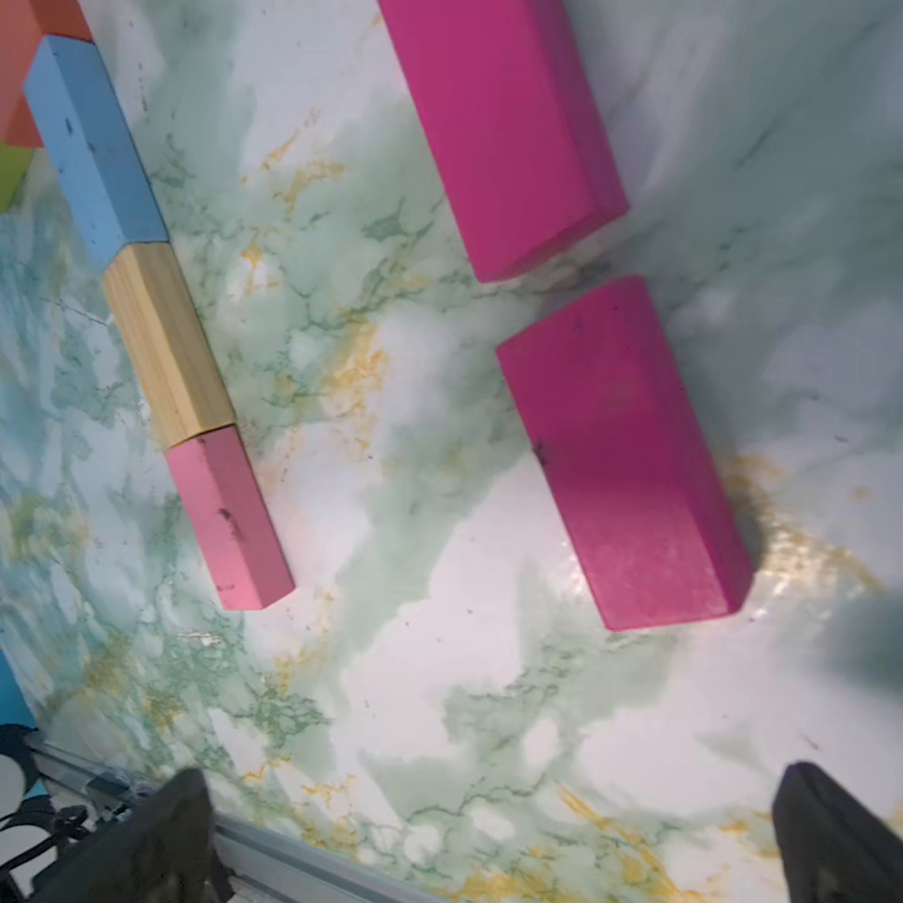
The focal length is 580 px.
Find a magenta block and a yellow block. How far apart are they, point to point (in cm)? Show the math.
Magenta block: at (477, 21), depth ≈ 10.0 cm
Yellow block: at (145, 287), depth ≈ 18.7 cm
Gap in the image plane ≈ 10.9 cm
Depth gap = 18.7 - 10.0 = 8.7 cm
Distance = √(gap in the image plane² + depth gap²) = √(10.9² + 8.7²) = 13.9 cm
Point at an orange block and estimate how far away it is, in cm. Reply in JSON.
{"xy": [29, 3], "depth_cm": 17.6}
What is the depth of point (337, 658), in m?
0.20
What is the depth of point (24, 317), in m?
0.28
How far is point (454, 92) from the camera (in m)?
0.11
